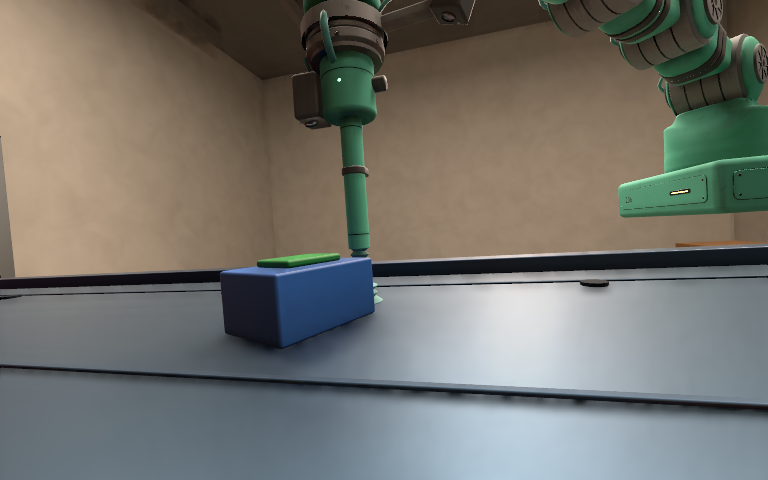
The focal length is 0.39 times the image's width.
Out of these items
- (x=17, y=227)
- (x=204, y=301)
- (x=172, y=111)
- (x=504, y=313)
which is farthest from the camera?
(x=172, y=111)

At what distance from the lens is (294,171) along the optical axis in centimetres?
658.0

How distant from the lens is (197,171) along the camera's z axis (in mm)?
4862

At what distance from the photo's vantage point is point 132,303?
331 millimetres

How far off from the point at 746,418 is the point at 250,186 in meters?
6.658

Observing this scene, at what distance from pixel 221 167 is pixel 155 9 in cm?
222.8

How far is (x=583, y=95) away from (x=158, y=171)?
21.755ft

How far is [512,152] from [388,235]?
8.854 feet

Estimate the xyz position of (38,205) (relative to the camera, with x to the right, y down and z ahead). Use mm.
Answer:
(-3300, -330, 3001)

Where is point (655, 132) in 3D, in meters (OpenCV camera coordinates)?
(4.362, -1.727, 5.047)

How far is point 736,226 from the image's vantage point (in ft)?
15.820

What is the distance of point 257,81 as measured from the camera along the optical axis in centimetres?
650.3

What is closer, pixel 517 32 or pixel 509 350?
pixel 509 350

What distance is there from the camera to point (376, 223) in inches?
244.61

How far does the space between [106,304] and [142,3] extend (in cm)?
575.2

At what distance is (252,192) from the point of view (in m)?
6.130

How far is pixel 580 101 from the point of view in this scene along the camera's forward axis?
5277mm

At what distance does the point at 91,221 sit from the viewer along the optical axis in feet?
11.235

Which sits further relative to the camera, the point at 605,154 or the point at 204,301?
the point at 605,154

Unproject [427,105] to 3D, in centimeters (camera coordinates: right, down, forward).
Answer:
(81.3, -251.5, 587.4)

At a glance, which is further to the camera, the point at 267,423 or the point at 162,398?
the point at 162,398

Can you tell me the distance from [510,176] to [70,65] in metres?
6.052

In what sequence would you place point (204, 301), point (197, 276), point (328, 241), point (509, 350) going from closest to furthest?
point (509, 350) < point (204, 301) < point (197, 276) < point (328, 241)
